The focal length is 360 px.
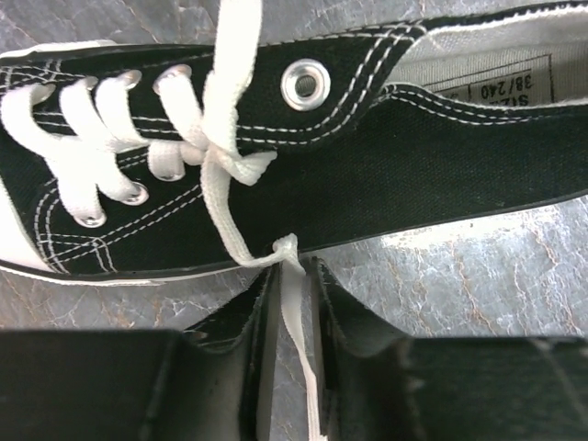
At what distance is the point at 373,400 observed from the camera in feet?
0.14

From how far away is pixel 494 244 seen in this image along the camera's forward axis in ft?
0.47

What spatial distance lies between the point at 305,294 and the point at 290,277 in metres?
0.01

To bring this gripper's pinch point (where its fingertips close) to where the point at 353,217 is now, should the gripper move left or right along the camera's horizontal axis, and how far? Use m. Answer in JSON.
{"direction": "right", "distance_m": 0.019}

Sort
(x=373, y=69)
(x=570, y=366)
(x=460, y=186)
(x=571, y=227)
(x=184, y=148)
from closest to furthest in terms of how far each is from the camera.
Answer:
(x=570, y=366) → (x=373, y=69) → (x=184, y=148) → (x=460, y=186) → (x=571, y=227)

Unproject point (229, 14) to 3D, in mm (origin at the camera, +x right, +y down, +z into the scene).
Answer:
(-14, -41, 70)

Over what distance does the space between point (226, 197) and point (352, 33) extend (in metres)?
0.05

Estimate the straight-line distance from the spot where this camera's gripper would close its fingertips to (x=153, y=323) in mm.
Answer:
76

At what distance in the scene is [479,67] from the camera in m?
0.11

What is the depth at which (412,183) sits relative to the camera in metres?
0.11

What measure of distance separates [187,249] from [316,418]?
0.10 m

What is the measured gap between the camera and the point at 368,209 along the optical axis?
0.12m

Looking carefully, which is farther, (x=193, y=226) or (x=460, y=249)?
(x=460, y=249)

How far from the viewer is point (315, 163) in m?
0.11

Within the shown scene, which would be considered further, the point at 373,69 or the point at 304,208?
the point at 304,208

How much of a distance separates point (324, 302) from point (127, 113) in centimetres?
6.9

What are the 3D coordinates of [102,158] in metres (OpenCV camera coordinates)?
(-0.054, -0.017, 0.099)

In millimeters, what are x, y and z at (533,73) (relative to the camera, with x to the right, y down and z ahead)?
(73, -47, 112)

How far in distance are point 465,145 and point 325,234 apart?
0.05 meters

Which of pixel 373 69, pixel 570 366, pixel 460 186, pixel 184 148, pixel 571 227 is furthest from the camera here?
pixel 571 227

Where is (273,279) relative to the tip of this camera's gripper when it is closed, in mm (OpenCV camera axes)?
(-7, 1, -30)

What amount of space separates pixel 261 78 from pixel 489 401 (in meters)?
0.07

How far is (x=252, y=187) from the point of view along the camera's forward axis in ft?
0.38

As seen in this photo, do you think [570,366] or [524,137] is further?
[524,137]

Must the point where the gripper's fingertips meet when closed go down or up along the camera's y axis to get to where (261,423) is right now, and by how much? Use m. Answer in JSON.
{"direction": "down", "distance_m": 0.024}

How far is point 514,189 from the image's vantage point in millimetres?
108

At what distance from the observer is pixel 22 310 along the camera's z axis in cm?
17.7
